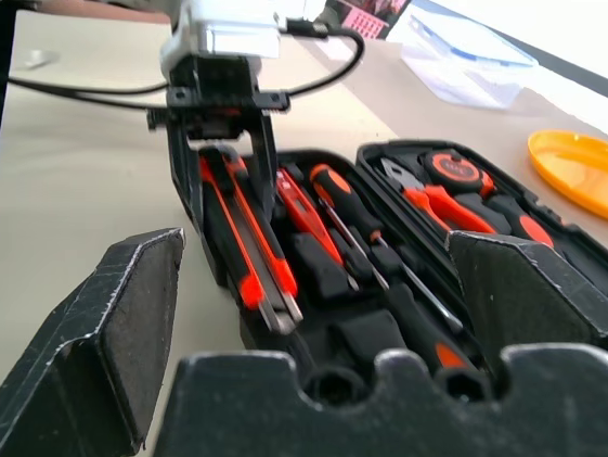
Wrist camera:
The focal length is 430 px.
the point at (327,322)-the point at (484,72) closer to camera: The point at (327,322).
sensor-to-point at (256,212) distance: 0.255 m.
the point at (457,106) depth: 0.635 m.
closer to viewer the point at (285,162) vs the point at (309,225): The point at (309,225).
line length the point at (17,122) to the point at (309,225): 0.271 m.
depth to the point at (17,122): 0.355 m.
